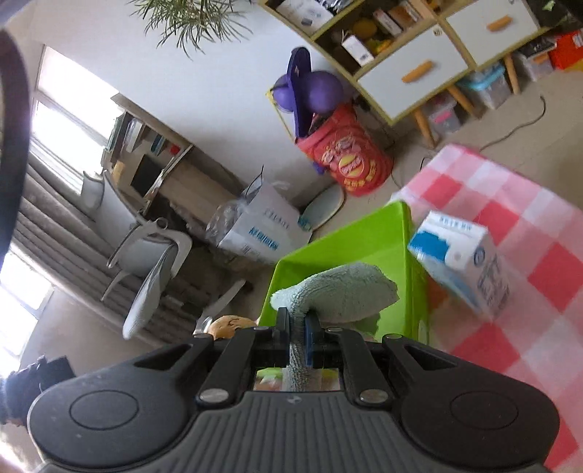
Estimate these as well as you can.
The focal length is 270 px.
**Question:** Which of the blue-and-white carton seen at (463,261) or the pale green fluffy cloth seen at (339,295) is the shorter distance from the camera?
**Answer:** The pale green fluffy cloth

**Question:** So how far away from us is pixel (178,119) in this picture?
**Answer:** 117cm

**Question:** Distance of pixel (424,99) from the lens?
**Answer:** 72cm

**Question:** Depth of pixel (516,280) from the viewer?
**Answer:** 20cm

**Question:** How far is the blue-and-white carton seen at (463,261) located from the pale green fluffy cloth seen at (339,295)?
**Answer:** 10cm

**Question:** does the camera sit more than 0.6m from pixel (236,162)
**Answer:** Yes

